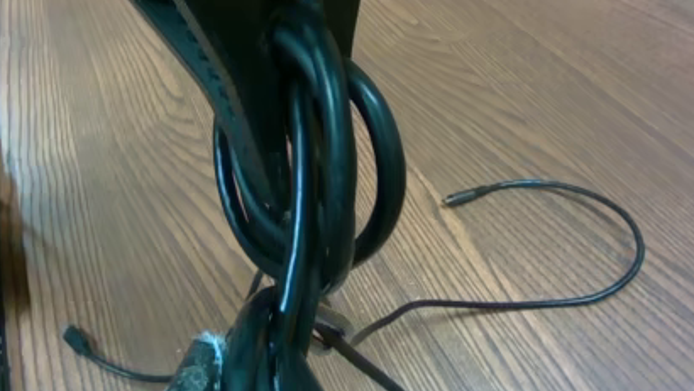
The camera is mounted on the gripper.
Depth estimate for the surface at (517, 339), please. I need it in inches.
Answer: 16.1 in or so.
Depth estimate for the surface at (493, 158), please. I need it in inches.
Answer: 20.3 in or so.
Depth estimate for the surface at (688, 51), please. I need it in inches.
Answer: 24.1 in or so.
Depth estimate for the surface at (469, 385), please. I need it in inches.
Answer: 15.2 in or so.
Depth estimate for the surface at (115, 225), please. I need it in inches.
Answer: 18.1 in or so.
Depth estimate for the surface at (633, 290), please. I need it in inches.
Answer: 17.2 in or so.
